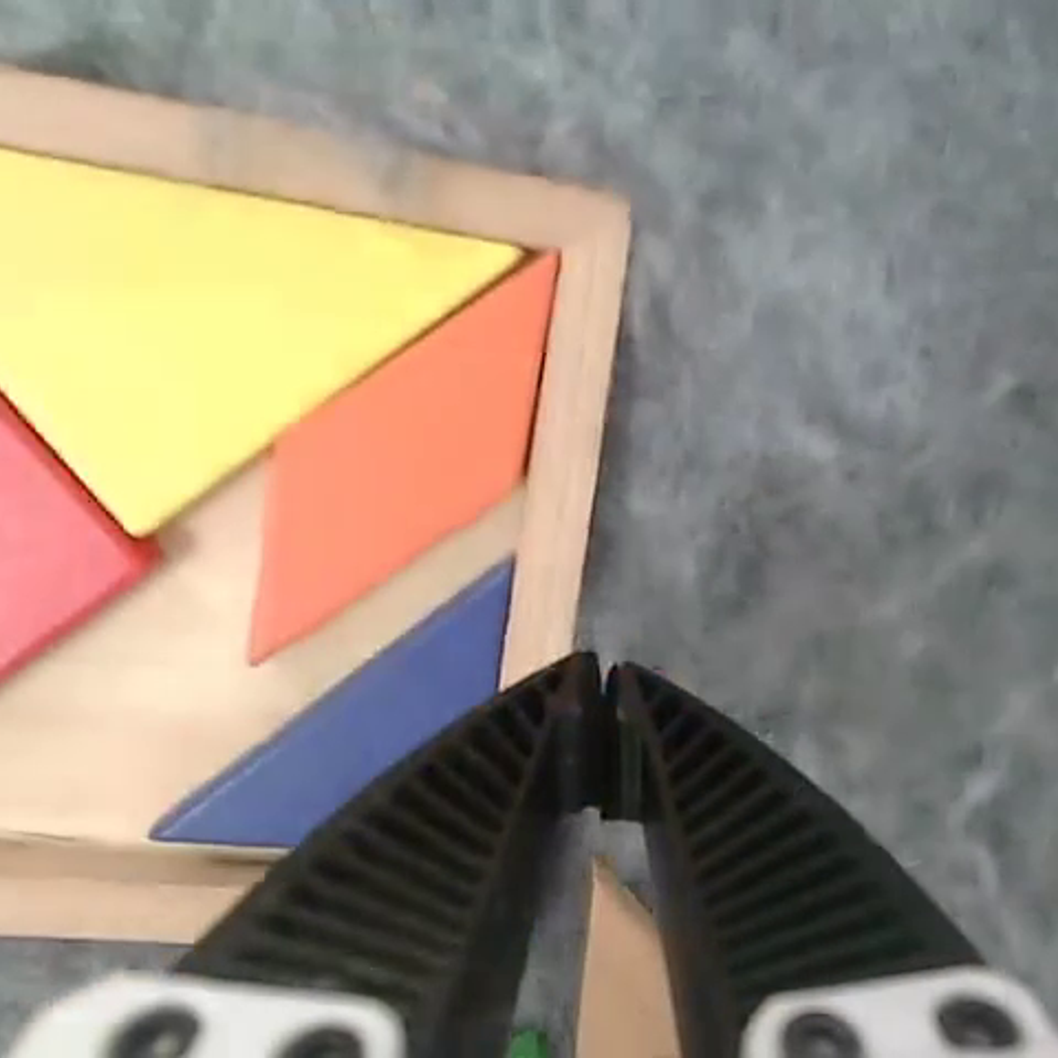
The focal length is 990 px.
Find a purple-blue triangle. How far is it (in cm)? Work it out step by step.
Position in the image: (355, 726)
Opposite edges: (211, 843), (506, 619)
Apparent span = sqrt((506 - 211)**2 + (843 - 619)**2) = 370 px
True span ~ 5.7 cm
Depth = focal length * true span / apparent span = 990 * 5.7 / 370 = 15.3 cm
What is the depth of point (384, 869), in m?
0.09
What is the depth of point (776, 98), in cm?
15.9
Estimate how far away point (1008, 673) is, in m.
0.18
